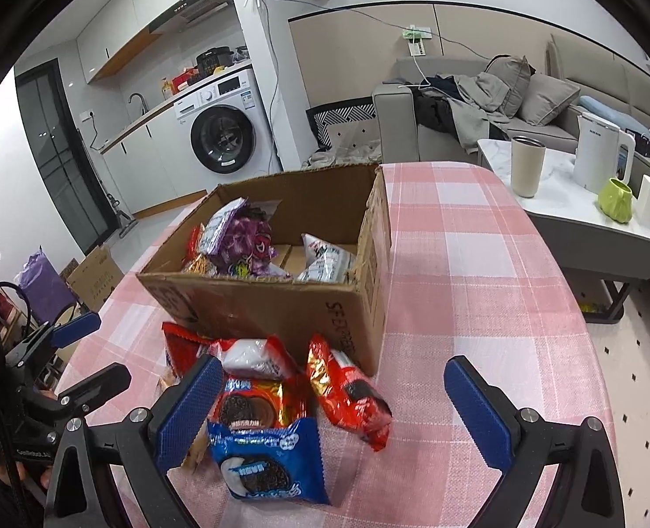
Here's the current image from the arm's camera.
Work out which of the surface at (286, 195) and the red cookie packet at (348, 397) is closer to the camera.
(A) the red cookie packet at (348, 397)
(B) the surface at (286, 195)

(A) the red cookie packet at (348, 397)

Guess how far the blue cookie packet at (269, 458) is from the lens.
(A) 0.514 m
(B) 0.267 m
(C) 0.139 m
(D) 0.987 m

(C) 0.139 m

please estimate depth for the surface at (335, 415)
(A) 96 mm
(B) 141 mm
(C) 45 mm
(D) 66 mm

(B) 141 mm

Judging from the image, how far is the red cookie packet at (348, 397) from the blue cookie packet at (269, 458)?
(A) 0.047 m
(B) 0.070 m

(B) 0.070 m

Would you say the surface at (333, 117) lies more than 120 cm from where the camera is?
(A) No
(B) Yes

(B) Yes

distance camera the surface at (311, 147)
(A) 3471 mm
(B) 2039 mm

(B) 2039 mm

